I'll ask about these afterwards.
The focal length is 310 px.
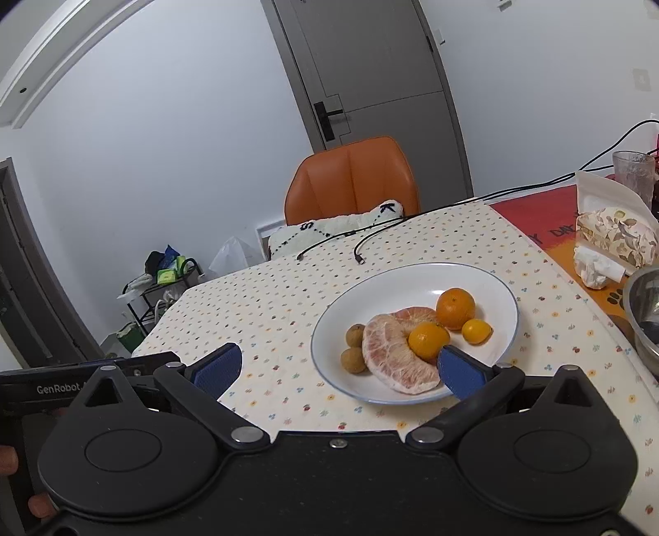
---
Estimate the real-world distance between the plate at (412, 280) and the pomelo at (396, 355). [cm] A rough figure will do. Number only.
13
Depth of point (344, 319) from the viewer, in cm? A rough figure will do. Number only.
35
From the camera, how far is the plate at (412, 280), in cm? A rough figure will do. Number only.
37
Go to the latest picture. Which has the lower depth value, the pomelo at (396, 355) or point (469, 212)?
pomelo at (396, 355)
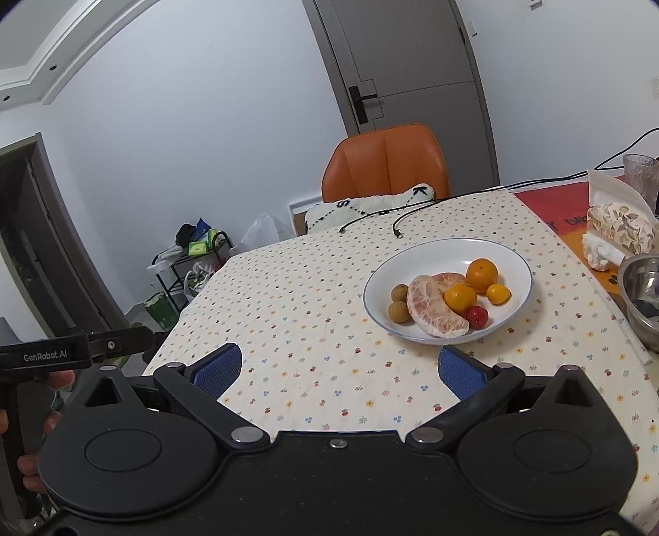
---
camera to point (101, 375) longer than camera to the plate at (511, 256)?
no
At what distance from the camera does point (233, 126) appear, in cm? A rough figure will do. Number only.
174
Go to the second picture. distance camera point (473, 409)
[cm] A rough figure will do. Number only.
6
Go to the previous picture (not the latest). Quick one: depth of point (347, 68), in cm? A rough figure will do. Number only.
148
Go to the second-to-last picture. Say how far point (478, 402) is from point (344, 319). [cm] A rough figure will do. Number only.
29
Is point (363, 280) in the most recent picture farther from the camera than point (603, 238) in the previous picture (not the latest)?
yes
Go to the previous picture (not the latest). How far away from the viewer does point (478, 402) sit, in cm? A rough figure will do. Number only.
7
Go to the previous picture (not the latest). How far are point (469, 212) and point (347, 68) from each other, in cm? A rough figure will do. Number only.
141
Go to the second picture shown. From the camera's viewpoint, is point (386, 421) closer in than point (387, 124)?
yes
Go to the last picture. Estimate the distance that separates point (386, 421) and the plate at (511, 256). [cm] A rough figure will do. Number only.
26
